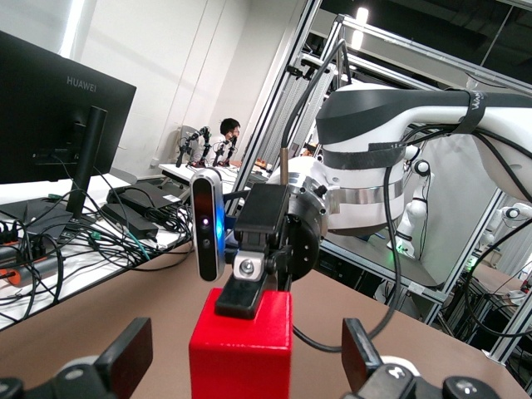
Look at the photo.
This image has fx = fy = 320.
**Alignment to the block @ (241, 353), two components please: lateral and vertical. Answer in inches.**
Left by 0.2 inches, then down by 0.7 inches

